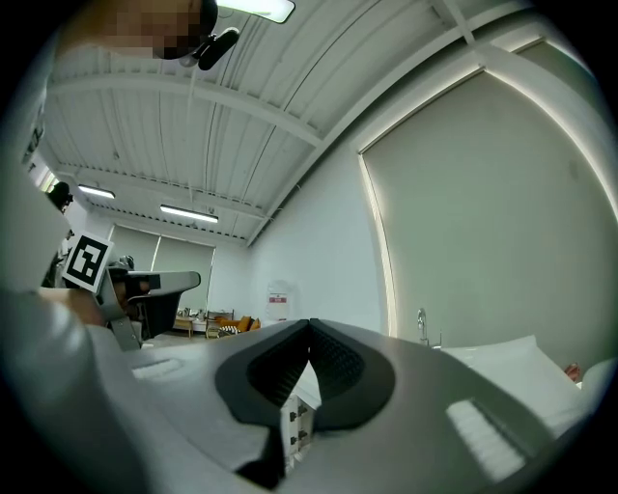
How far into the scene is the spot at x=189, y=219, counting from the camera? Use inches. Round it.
approx. 126 inches
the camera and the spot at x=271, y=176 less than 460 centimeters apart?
yes
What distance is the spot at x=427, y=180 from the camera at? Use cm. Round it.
approx. 79 centimeters
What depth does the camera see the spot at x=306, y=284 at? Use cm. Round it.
approx. 150 centimeters
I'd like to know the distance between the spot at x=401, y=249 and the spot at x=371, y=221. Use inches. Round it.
approx. 11 inches
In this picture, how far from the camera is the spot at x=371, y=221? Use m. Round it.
approx. 1.01 meters
